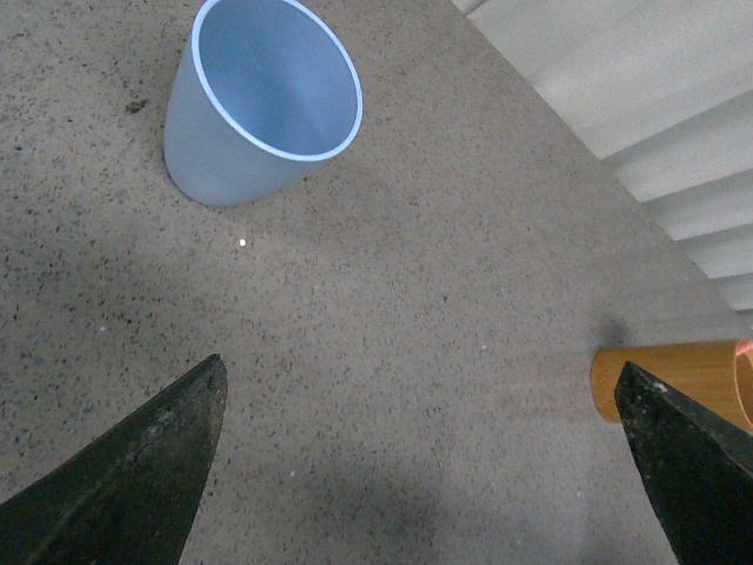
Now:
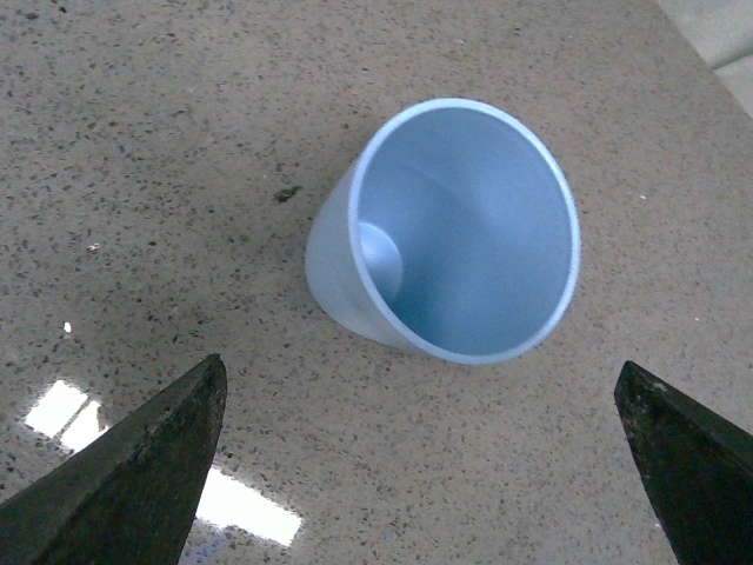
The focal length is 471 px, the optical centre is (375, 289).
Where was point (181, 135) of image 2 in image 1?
[25, 55]
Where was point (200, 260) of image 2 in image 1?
[68, 162]
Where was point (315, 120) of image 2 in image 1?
[149, 46]
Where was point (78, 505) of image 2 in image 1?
on the gripper
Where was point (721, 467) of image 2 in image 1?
on the gripper
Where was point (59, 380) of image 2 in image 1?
out of view
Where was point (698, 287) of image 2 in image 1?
[482, 174]
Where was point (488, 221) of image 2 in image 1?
[302, 94]
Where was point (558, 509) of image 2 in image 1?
[408, 340]
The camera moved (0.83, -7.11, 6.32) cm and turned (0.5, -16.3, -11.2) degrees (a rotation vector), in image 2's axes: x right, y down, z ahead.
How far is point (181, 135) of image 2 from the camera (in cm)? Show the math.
Same point in image 1: (25, 55)
Lens distortion: small
Corrected for the turn = (25, 55) rotated by (-0.5, 16.3, 11.2) degrees = (243, 48)
Disparity in y = 48 − 135 = -87 px
Pixels from centre = 48 − 289 = -241 px
Depth = (focal length × move down − pixels from centre × move ahead) / disparity = (471 × (-7.11) − (-241) × 6.32) / (-87) = (-3348.81 − (-1523.12)) / (-87) = -1825.69 / (-87) = 21.0 cm
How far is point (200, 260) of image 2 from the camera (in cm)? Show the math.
Same point in image 1: (68, 162)
Lens distortion: small
Corrected for the turn = (68, 162) rotated by (-0.5, 16.3, 11.2) degrees = (258, 143)
Disparity in y = 143 − 260 = -117 px
Pixels from centre = 143 − 289 = -146 px
Depth = (focal length × move down − pixels from centre × move ahead) / disparity = (471 × (-7.11) − (-146) × 6.32) / (-117) = (-3348.81 − (-922.72)) / (-117) = -2426.09 / (-117) = 20.7 cm
